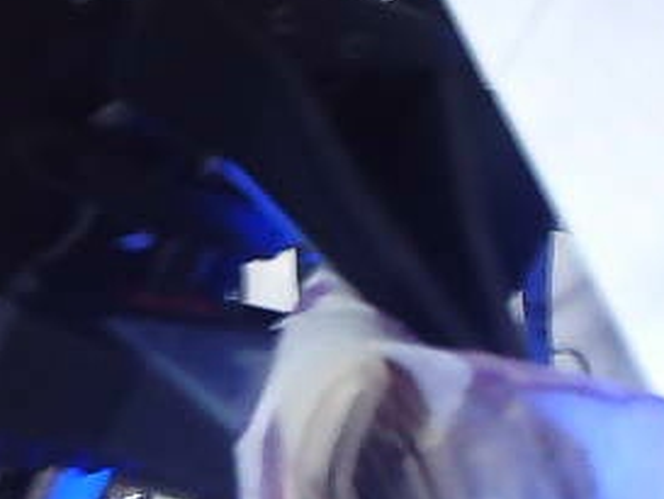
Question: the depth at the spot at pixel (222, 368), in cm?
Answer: 17.9 centimeters.

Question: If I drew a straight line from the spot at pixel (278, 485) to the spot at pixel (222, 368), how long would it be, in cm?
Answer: Best guess: 8.0 centimeters.

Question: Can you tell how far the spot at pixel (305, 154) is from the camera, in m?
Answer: Looks like 0.159 meters.

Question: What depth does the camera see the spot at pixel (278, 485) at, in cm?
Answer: 10.0 centimeters, roughly.

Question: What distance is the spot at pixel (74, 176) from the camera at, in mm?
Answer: 199 millimeters from the camera.

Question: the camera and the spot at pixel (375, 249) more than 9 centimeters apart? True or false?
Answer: true

